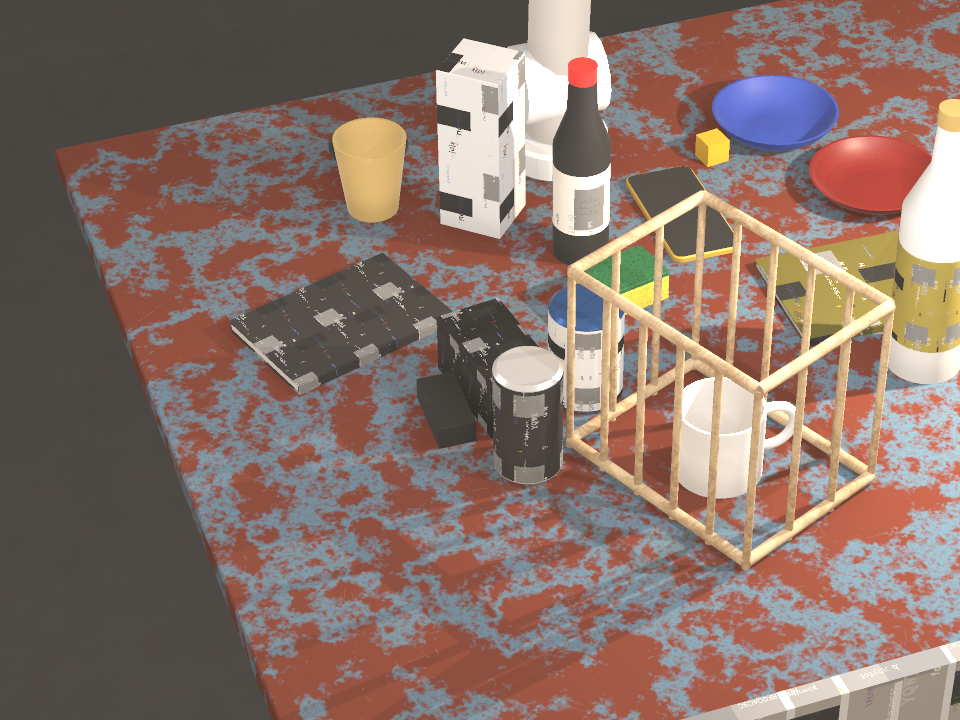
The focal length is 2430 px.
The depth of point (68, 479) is 3.37 m.
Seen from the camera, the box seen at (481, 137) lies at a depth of 2.53 m.
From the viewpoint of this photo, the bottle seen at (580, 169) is 2.49 m away.
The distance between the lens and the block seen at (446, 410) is 2.35 m.
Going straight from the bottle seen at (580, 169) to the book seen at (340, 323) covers 0.29 m.
